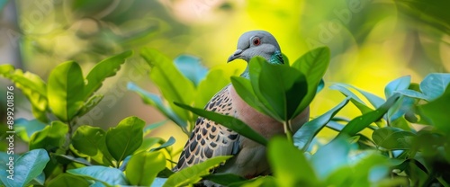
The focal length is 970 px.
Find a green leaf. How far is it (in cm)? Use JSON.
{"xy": [229, 123], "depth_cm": 71.7}
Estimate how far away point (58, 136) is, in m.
0.848
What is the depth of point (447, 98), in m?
0.671
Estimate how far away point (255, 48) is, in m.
0.905
